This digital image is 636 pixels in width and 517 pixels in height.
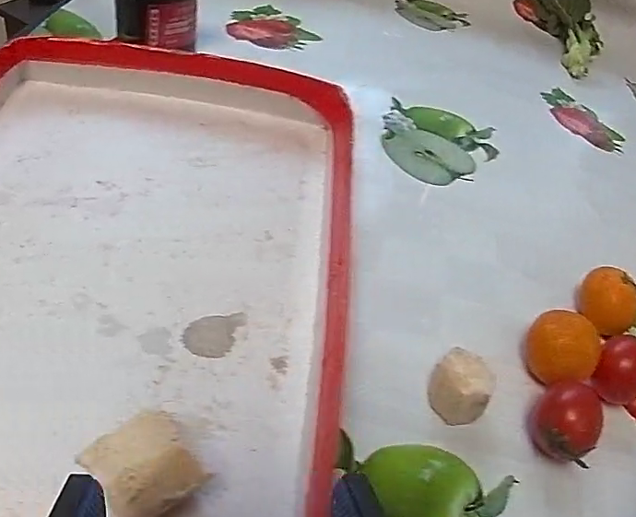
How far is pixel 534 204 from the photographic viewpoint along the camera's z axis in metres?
0.333

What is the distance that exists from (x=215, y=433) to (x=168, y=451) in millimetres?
38

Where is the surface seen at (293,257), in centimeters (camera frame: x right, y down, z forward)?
(-1.1, 0.0, 25.6)

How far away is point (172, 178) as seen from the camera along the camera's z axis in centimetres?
27.4

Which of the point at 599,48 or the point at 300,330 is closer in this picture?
the point at 300,330

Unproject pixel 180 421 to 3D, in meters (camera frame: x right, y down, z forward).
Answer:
(-0.048, 0.057, 0.189)

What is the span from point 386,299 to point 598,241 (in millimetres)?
165

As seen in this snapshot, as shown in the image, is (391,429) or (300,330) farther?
(300,330)

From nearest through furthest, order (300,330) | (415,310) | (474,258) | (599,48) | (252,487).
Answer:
(252,487) < (300,330) < (415,310) < (474,258) < (599,48)

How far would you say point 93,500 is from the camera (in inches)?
4.02

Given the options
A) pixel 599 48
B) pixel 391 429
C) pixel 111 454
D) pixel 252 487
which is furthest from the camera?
pixel 599 48

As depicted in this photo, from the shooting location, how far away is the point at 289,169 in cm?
29.9

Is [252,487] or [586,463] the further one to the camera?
[586,463]

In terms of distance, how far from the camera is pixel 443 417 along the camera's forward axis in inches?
8.42

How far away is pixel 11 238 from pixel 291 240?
0.420 feet

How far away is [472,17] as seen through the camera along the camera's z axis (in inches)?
22.12

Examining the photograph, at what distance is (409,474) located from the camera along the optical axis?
0.197m

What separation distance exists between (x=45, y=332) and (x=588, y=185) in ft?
1.145

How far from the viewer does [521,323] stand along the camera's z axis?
0.261 m

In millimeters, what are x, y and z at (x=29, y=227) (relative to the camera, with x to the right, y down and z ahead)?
(-129, -17, 234)

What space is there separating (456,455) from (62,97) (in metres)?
0.286

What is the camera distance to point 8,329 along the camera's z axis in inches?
7.75

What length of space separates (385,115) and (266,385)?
22.3cm
